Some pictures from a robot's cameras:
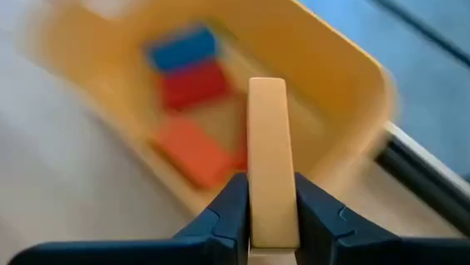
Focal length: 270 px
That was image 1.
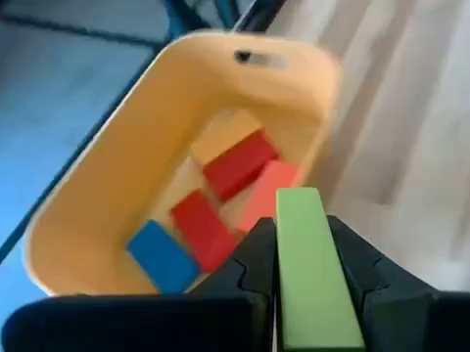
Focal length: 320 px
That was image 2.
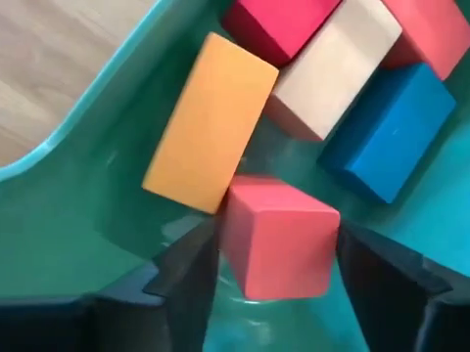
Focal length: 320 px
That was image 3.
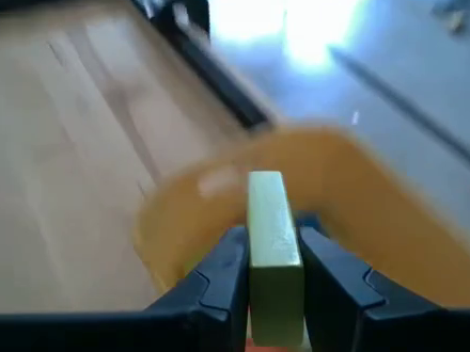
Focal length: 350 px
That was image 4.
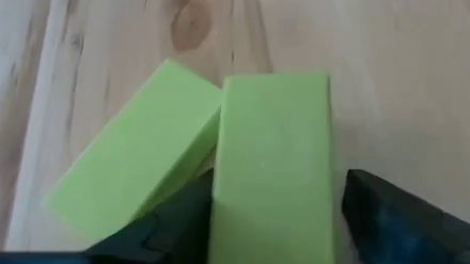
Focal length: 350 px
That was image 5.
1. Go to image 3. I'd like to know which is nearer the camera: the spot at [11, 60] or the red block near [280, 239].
Of the spot at [11, 60] and the red block near [280, 239], nearest the camera position is the red block near [280, 239].
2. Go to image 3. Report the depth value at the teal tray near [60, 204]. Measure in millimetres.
The image puts the teal tray near [60, 204] at a depth of 127 mm.
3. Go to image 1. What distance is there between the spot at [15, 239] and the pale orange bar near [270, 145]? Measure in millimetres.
The Euclidean distance from the spot at [15, 239] to the pale orange bar near [270, 145] measures 205 mm.
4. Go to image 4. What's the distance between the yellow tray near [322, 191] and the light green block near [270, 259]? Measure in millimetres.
Taking depth into account, the yellow tray near [322, 191] and the light green block near [270, 259] are 169 mm apart.
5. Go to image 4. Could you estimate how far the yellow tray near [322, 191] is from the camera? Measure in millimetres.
Looking through the camera, the yellow tray near [322, 191] is about 247 mm away.
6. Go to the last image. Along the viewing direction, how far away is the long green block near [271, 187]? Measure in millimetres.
The distance from the camera to the long green block near [271, 187] is 80 mm.
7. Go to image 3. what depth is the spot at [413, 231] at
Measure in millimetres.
The spot at [413, 231] is at a depth of 152 mm.
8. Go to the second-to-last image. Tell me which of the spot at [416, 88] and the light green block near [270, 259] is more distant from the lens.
Comparing how far the spot at [416, 88] and the light green block near [270, 259] are from the camera, the farther is the spot at [416, 88].
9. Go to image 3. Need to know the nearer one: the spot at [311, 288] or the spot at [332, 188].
Checking the spot at [311, 288] against the spot at [332, 188], the one with less depth is the spot at [311, 288].
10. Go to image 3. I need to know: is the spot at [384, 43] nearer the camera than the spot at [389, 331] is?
nope
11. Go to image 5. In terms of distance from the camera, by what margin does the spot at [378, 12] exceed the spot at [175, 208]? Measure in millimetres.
From the viewpoint, the spot at [378, 12] is farther than the spot at [175, 208] by approximately 48 mm.
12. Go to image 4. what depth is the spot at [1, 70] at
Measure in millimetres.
The spot at [1, 70] appears at a camera distance of 356 mm.
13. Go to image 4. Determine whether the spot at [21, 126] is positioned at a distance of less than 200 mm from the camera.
nope
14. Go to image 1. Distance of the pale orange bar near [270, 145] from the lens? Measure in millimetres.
From where the picture was taken, the pale orange bar near [270, 145] is about 96 mm away.
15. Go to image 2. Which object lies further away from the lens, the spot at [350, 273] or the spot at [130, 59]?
In terms of distance to the camera, between the spot at [350, 273] and the spot at [130, 59] the larger belongs to the spot at [130, 59].
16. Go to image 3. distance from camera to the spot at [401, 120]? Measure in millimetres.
The distance between the camera and the spot at [401, 120] comes out to 142 mm.
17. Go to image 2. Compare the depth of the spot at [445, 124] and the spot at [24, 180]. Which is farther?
Checking the spot at [445, 124] against the spot at [24, 180], the farther from the camera turns out to be the spot at [24, 180].
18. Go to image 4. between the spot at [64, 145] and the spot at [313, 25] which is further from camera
Of the spot at [64, 145] and the spot at [313, 25], the camera is farther from the spot at [313, 25].
